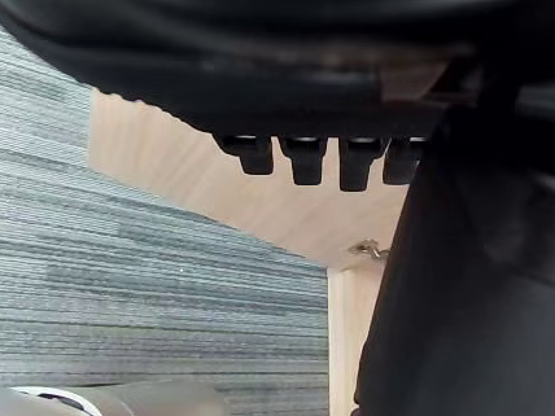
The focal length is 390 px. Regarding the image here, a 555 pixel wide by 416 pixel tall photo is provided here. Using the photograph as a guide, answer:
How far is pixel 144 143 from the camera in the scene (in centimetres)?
48.5

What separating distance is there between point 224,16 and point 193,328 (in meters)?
0.604

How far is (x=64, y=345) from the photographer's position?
0.531 m

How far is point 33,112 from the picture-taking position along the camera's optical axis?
0.621 meters

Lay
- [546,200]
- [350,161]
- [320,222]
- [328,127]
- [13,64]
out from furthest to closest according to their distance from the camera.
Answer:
[13,64] > [320,222] > [350,161] > [328,127] > [546,200]

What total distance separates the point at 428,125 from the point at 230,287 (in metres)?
0.607

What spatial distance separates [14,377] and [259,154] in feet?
1.724

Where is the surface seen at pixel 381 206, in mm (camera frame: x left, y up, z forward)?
(-132, 2, 474)

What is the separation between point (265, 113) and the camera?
64 mm

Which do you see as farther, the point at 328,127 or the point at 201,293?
the point at 201,293

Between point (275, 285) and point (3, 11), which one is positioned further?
point (275, 285)

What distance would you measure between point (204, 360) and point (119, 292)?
0.156m

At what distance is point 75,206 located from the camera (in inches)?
23.52

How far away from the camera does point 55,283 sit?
55.3 cm

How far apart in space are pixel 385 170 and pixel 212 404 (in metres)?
0.142

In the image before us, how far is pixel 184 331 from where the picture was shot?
593mm

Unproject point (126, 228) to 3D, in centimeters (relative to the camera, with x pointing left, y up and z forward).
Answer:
(22.1, -3.2, 61.3)

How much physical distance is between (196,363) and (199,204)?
0.235m

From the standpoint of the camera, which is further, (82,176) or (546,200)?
(82,176)

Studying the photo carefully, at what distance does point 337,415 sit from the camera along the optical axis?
24.22 inches

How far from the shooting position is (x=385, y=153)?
117 millimetres

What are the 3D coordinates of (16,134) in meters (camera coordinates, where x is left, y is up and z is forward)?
(0.358, 0.101, 0.601)

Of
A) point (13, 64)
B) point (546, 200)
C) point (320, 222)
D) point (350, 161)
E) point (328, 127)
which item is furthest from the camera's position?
point (13, 64)
